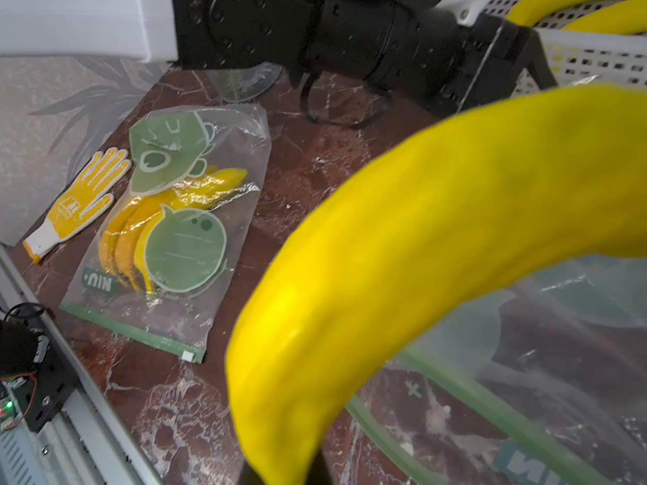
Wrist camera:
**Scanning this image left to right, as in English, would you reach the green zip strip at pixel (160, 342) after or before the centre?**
before

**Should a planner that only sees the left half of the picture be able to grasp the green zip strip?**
yes

